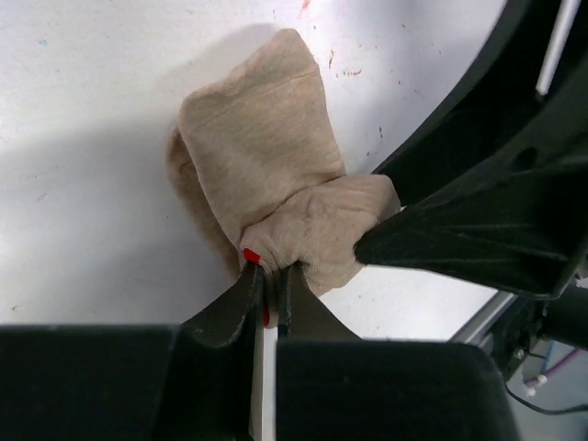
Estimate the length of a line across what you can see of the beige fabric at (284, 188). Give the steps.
Actual size ≈ 9.7 cm
Opposite edges: (218, 82), (344, 283)
Apparent size = √((344 − 218)² + (283 − 82)²) = 237 px
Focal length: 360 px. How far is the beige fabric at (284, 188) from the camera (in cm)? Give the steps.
Depth = focal length × actual size ÷ apparent size = 360 × 9.7 ÷ 237 = 14.7 cm
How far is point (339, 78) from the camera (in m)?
0.183
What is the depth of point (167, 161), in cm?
13.7
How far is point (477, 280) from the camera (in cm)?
14.9
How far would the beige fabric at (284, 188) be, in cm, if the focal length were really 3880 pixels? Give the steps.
Depth = focal length × actual size ÷ apparent size = 3880 × 9.7 ÷ 237 = 158.8 cm
